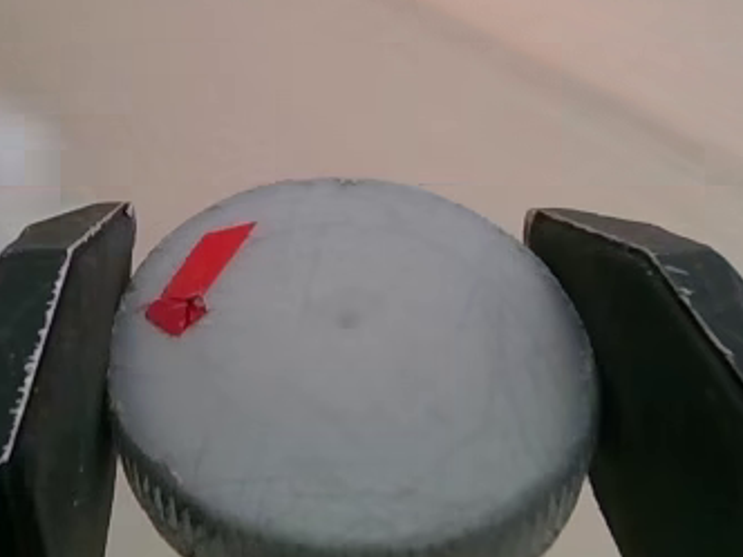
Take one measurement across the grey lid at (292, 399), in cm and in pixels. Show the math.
Real size ~ 4.3 cm
Edge pixels: (113, 399), (594, 399)
Size in pixels = 594 - 113 = 481 px
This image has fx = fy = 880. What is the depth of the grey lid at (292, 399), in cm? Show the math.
Depth = focal length * real size / size in pixels = 880 * 4.3 / 481 = 7.9 cm
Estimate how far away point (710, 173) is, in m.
0.270
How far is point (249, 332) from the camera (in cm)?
8.2
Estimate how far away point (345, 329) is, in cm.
8.2
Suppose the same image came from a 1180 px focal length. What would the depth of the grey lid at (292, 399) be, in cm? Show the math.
Depth = focal length * real size / size in pixels = 1180 * 4.3 / 481 = 10.5 cm
